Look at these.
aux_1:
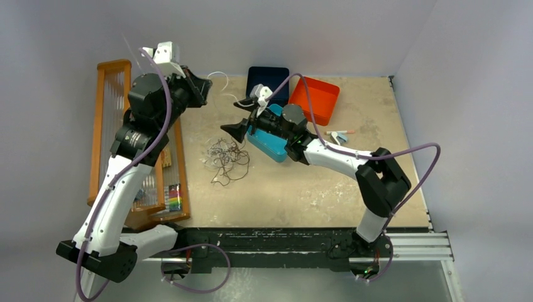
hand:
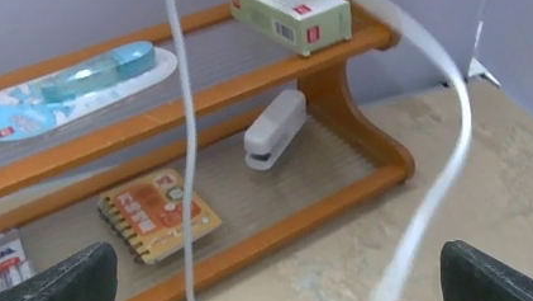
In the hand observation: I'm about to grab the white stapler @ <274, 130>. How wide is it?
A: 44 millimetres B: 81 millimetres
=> A
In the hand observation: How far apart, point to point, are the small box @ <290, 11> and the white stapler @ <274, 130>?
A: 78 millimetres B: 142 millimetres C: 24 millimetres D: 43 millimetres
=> B
